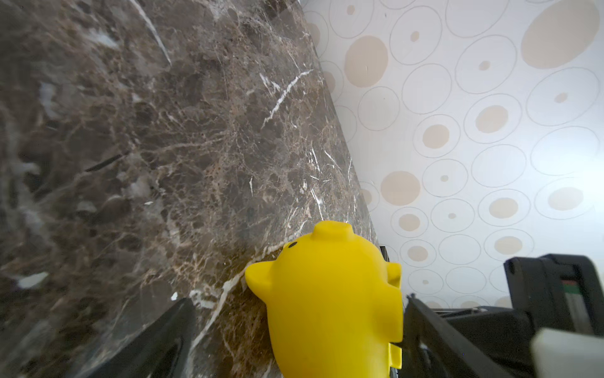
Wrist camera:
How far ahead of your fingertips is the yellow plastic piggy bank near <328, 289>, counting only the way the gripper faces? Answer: ~2.5 cm
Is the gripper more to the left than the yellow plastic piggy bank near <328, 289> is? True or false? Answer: true
